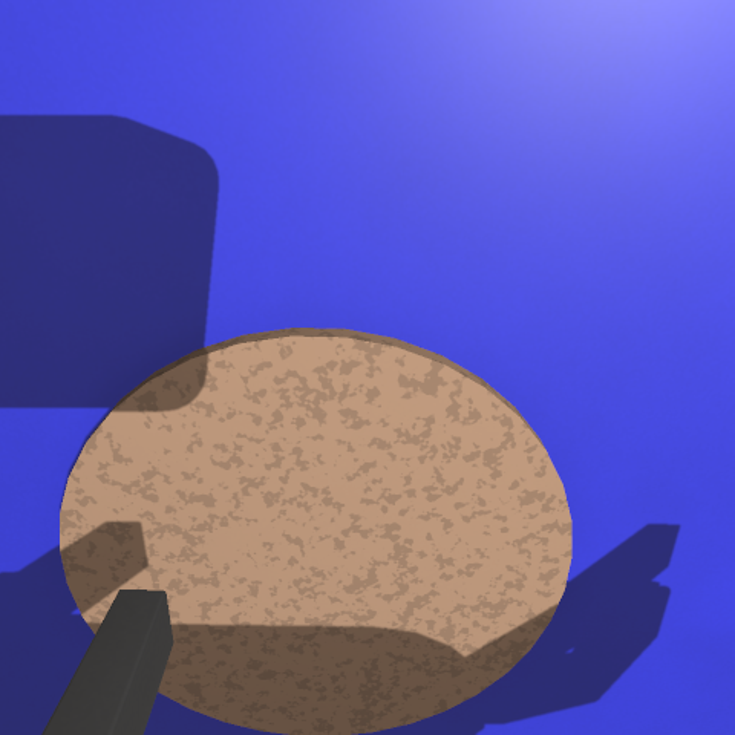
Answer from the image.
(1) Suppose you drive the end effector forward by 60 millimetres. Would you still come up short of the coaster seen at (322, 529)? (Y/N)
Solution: N
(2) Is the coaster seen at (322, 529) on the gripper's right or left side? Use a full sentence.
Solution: Aligning the TCP with the coaster seen at (322, 529) requires a shift to the left.
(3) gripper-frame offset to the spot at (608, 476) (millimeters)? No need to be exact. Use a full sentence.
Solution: The arm brings its fingertips to the spot at (608, 476) by translating the gripper 27 millimetres right, 2 millimetres up and 35 millimetres forward.
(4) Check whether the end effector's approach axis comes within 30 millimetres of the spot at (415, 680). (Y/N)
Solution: N
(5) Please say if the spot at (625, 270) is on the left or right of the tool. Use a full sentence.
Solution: To line up with the spot at (625, 270), the gripper must shift right.
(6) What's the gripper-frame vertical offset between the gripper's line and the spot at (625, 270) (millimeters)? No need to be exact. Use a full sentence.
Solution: In the wrist view, the vertical jog that puts the tool tip in line with the spot at (625, 270) is 44 millimetres up.
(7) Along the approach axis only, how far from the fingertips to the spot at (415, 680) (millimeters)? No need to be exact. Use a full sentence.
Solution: The spot at (415, 680) lies ahead of the gripper tips, along the gripper axis, by 30 millimetres.
